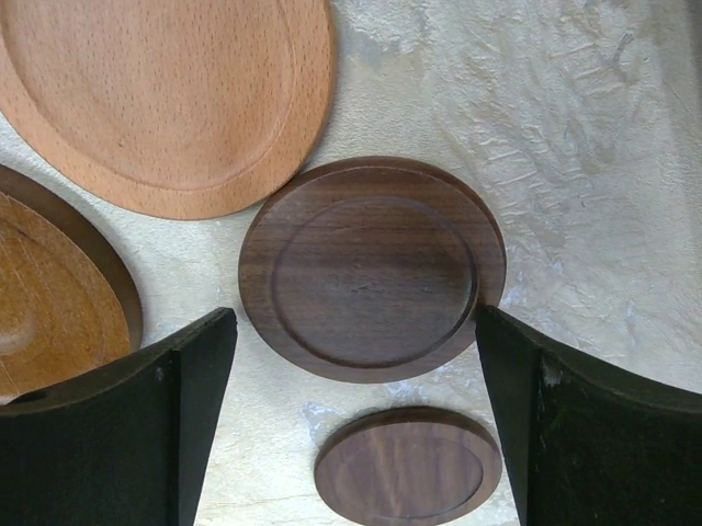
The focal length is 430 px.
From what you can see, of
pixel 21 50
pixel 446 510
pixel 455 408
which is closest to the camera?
pixel 21 50

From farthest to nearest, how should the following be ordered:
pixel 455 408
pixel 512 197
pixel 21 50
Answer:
pixel 455 408
pixel 512 197
pixel 21 50

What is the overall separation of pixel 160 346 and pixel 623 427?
0.323 feet

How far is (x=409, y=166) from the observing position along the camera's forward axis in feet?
0.41

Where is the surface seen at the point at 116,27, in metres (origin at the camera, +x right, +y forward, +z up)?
(-0.059, 0.103, 0.058)

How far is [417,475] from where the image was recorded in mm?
204

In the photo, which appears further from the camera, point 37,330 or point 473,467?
point 473,467

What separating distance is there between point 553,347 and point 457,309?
0.169 feet

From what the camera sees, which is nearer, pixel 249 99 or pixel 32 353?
pixel 249 99

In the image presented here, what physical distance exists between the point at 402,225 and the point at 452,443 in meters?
0.11

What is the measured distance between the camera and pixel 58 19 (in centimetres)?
10.2

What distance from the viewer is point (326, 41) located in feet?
0.34

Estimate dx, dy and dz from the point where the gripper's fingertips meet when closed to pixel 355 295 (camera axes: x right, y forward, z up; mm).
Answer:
(0, -2, 7)

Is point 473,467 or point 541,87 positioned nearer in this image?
point 541,87

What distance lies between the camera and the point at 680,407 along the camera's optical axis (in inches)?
2.44

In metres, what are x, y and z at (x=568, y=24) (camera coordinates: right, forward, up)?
(0.055, 0.111, 0.064)

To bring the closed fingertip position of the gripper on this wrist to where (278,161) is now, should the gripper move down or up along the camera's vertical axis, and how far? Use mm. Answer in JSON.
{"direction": "up", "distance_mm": 46}

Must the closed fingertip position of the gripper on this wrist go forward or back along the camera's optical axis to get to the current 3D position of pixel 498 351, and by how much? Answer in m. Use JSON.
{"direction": "back", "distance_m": 0.024}

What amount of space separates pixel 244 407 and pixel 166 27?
0.470 ft

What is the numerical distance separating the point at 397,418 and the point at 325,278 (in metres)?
0.08

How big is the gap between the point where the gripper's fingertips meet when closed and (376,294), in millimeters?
10

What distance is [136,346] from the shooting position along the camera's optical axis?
0.16 meters

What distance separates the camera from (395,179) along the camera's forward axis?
126mm

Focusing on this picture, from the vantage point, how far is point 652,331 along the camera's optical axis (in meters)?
0.17

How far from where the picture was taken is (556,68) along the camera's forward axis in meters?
0.12

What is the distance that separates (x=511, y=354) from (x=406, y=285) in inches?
1.72

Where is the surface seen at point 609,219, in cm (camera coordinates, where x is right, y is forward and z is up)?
(8.3, 14.1, 1.6)
